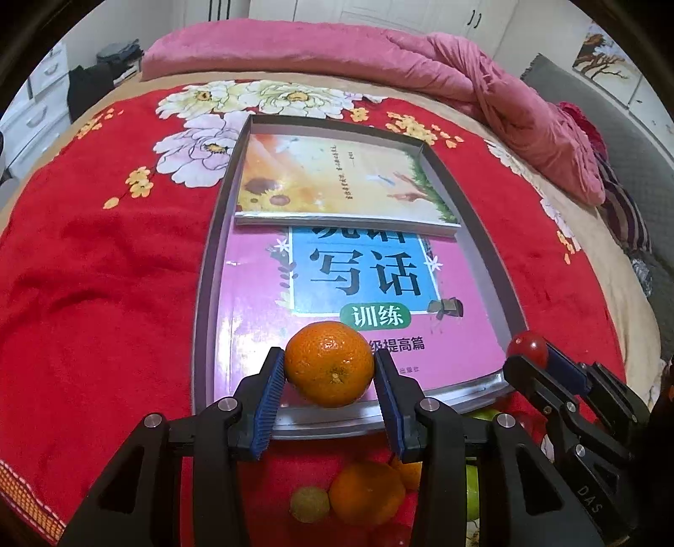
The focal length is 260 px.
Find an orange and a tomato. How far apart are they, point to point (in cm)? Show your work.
Orange: at (328, 359), depth ≈ 10.6 cm
Tomato: at (530, 344), depth ≈ 11.5 cm
Gap in the image plane ≈ 11.5 cm
Depth gap = 11.5 − 10.6 = 0.9 cm
Distance = √(gap in the image plane² + depth gap²) = √(11.5² + 0.9²) = 11.5 cm
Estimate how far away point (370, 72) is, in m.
0.468
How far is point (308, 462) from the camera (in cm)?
12.2
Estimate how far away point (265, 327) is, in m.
0.155
